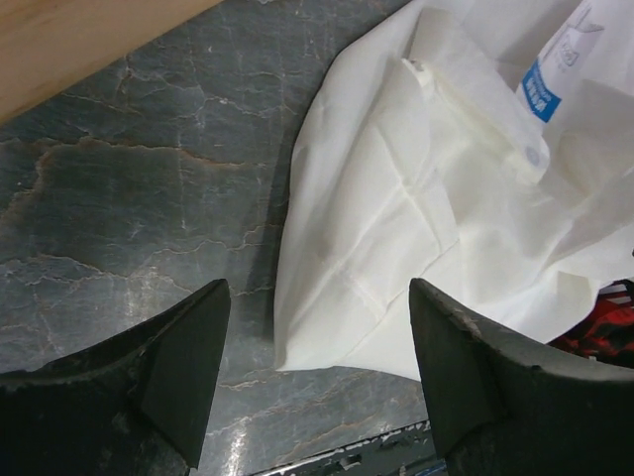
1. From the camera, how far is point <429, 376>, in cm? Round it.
I'd estimate 12 centimetres.
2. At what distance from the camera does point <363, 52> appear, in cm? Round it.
Depth: 21 centimetres.
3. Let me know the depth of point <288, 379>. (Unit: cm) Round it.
Its depth is about 24 centimetres.
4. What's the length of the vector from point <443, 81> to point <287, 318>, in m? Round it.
It's about 0.16 metres.
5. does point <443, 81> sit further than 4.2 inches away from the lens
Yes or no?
yes
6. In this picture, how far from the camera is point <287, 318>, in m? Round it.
Depth: 0.20 metres.
